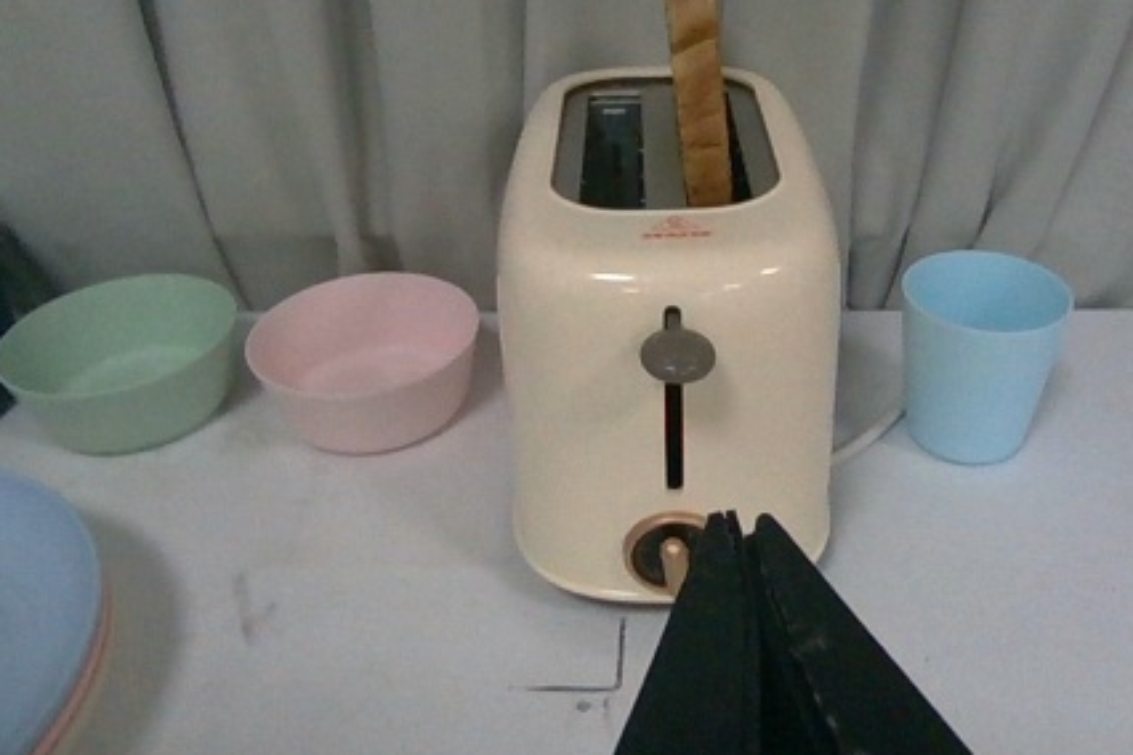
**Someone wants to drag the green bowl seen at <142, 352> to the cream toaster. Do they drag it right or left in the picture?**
right

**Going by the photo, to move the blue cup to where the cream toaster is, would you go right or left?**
left

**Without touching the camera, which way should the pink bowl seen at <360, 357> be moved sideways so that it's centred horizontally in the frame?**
right

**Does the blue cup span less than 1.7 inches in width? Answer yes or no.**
No

